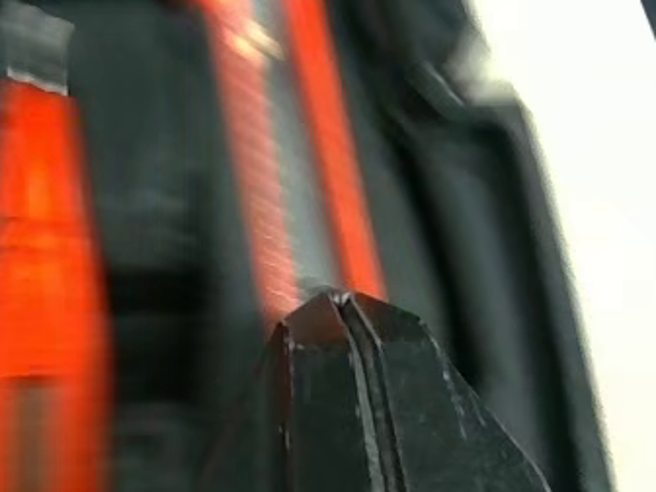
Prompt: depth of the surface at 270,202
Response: 111 millimetres.

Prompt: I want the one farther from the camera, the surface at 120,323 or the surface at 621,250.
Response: The surface at 621,250.

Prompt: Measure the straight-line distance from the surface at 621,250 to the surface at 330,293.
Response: 64 millimetres.

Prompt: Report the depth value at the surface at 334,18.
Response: 131 millimetres.

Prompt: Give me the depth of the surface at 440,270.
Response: 115 millimetres.

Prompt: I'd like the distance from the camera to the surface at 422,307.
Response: 113 millimetres.

